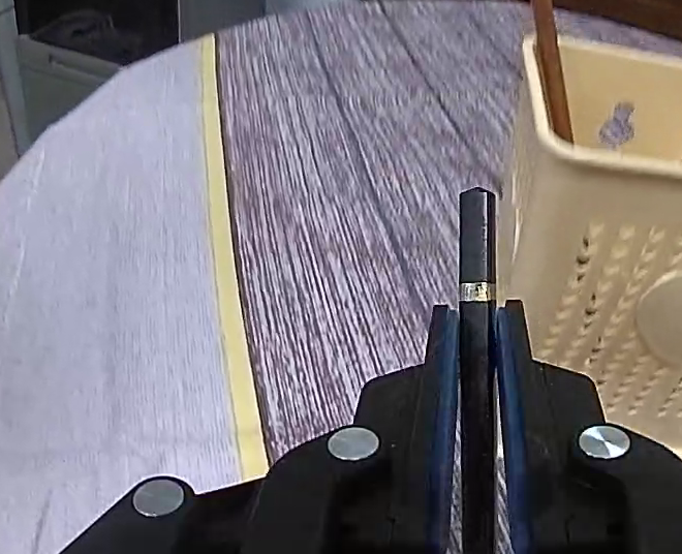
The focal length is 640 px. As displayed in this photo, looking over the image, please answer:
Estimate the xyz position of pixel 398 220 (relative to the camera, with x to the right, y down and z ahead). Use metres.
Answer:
(0.032, -0.031, 0.350)

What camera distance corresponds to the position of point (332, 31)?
1.698 ft

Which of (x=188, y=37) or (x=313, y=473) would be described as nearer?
(x=313, y=473)

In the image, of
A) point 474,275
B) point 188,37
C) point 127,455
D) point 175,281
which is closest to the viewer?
point 474,275

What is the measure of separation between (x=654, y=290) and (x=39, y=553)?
0.24m

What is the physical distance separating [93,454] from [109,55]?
2.342 ft

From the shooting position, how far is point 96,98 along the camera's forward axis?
41.8 cm

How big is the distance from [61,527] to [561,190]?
0.22 m

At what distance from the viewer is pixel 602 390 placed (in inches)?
8.34

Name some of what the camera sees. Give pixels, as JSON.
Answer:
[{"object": "black chopstick", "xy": [477, 251]}]

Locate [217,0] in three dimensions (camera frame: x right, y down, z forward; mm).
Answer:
(-187, -375, 820)

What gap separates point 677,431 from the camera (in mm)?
230

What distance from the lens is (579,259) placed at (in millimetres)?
167

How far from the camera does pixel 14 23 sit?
84.1 cm

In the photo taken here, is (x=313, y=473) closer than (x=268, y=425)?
Yes

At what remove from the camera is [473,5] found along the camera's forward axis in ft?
1.91

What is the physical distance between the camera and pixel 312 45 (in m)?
0.50

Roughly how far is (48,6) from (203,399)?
804 millimetres
